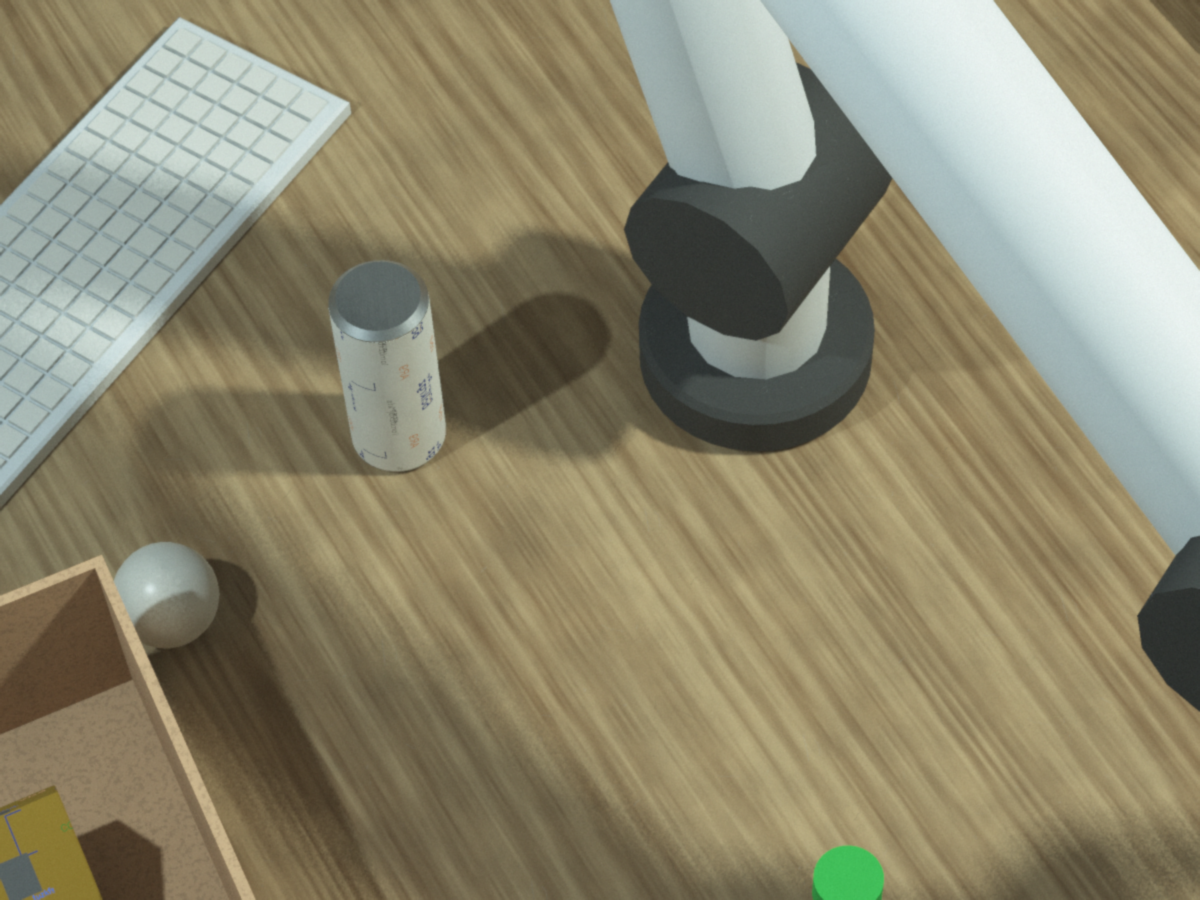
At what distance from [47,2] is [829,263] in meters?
0.581

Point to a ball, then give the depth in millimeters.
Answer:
[168,593], 1532 millimeters

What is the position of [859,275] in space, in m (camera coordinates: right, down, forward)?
(0.151, -0.101, 1.699)

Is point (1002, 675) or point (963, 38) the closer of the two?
point (963, 38)

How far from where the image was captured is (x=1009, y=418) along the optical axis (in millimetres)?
1642

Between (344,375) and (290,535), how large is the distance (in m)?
0.103

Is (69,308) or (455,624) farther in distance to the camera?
(69,308)

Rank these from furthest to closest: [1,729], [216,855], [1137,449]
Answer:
1. [1,729]
2. [216,855]
3. [1137,449]

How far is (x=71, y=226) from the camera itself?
171.2 cm

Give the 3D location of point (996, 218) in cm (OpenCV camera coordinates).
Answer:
(16.2, -9.5, 119.5)

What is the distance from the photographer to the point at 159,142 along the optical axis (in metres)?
1.745

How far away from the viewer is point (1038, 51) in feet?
5.865

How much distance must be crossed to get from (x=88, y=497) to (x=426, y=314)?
0.778 feet

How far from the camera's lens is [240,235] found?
1.722 m

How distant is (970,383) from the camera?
165.5cm

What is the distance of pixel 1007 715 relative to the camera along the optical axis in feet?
5.051

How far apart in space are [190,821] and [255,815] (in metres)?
0.034

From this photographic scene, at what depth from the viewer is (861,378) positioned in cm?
162.9
